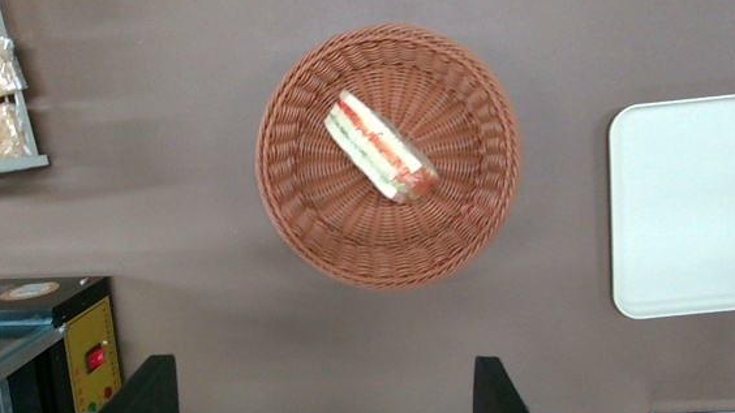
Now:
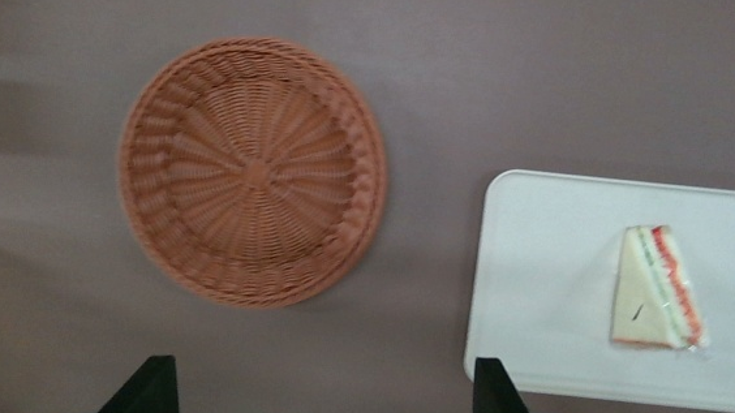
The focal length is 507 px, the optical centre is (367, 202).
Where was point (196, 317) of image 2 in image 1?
[347, 308]
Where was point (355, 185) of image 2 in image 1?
[482, 151]
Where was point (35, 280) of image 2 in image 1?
[188, 304]
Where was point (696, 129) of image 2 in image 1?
out of view
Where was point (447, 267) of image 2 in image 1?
[581, 212]
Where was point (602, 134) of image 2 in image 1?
[712, 53]
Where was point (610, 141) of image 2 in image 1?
[721, 57]
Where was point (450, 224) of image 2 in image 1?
[577, 171]
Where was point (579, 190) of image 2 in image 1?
[698, 112]
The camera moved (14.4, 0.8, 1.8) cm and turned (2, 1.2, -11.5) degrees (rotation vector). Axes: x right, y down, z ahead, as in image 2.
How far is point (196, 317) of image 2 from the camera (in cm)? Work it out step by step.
In image 1: (347, 308)
Lens distortion: small
Without the rotation = (347, 308) rotated by (-2, -1.2, 11.5) degrees = (314, 319)
Disparity in x = 314 - 196 = 118 px
Pixels from centre = 314 - 367 = -53 px
Depth = (focal length · move right - pixels from centre · move ahead) / disparity = (507 · 14.4 - (-53) · 1.8) / 118 = (7300.8 - (-95.4)) / 118 = 7396.2 / 118 = 62.7 cm
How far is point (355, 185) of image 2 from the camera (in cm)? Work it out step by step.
In image 1: (482, 151)
Lens distortion: small
Without the rotation = (482, 151) rotated by (-2, -1.2, 11.5) degrees = (477, 192)
Disparity in x = 477 - 355 = 122 px
Pixels from centre = 477 - 367 = 110 px
Depth = (focal length · move right - pixels from centre · move ahead) / disparity = (507 · 14.4 - 110 · 1.8) / 122 = (7300.8 - 198) / 122 = 7102.8 / 122 = 58.2 cm
